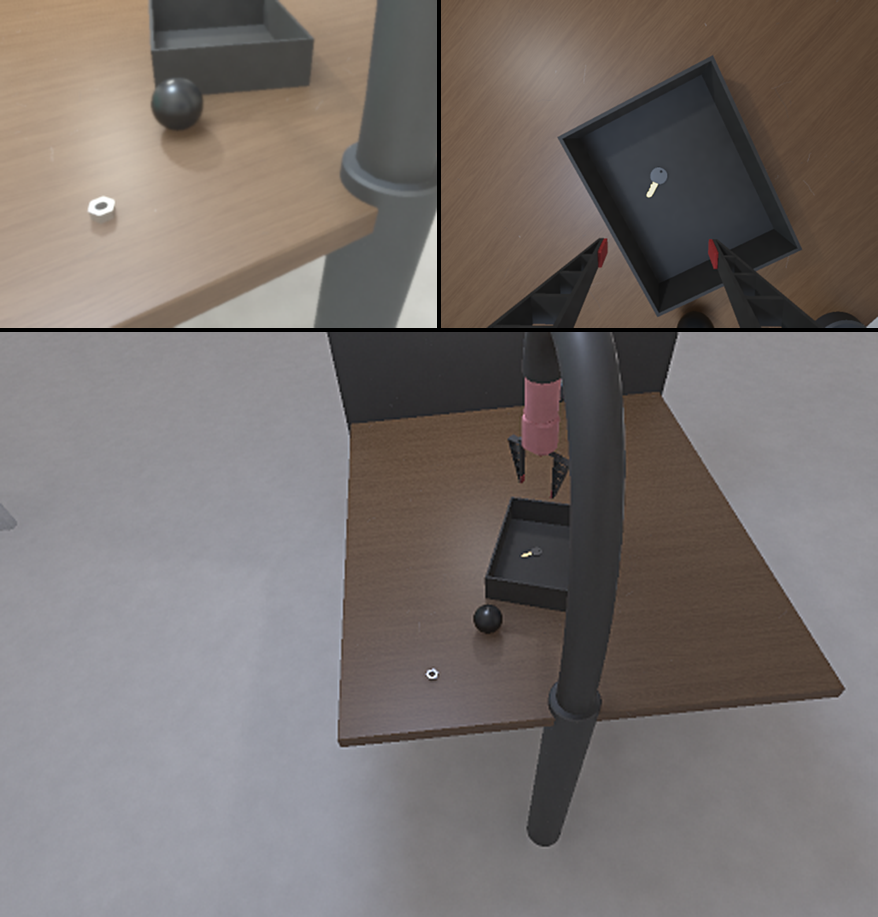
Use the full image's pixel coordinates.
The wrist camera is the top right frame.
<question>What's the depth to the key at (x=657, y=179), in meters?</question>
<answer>It's 0.330 meters away.</answer>
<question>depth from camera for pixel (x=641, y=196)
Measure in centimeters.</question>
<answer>Roughly 33.7 centimeters from the viewpoint.</answer>
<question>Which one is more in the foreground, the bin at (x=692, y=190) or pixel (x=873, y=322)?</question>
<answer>the bin at (x=692, y=190)</answer>
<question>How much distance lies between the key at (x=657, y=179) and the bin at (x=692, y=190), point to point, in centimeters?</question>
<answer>Roughly 5.4 centimeters in a straight line.</answer>
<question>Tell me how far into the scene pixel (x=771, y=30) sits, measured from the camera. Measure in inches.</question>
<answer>Its depth is about 12.3 inches.</answer>
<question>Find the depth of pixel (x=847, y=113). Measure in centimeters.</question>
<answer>Roughly 32.6 centimeters from the viewpoint.</answer>
